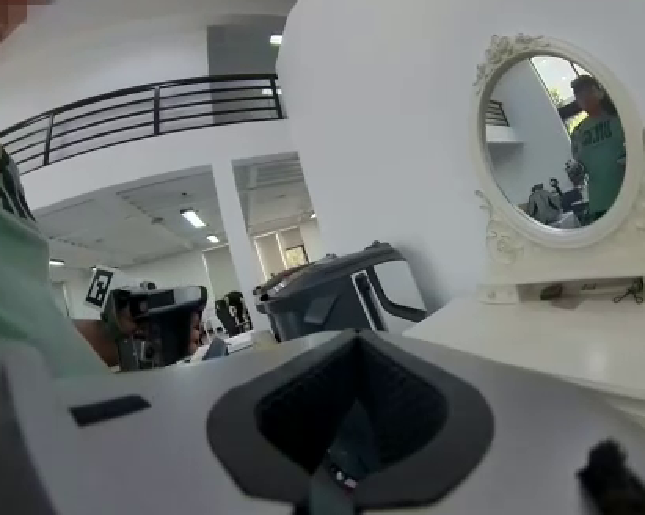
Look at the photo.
Query: How far does the camera sit from the spot at pixel (357,88)? A rough figure will do.
Result: About 1.2 m
Query: Checking: how far is the spot at pixel (357,88) from the spot at pixel (247,182)? A rough figure will do.
Result: About 2.6 m
Query: Is it the case that the spot at pixel (377,57) lies farther from the camera than the spot at pixel (225,101)? Reply YES or NO.
Result: NO
Query: Check whether the distance from the camera to the spot at pixel (226,203) is below 6 m. Reply YES or NO.
Result: YES
Query: What's the camera depth reading for the spot at pixel (465,82)? A rough figure will do.
Result: About 0.6 m
Query: At what distance from the camera does the spot at pixel (247,182) appear? A rough figure will do.
Result: About 3.5 m
Query: Tell me the distance between the camera and the spot at pixel (463,195). A rough figure will do.
Result: About 0.8 m
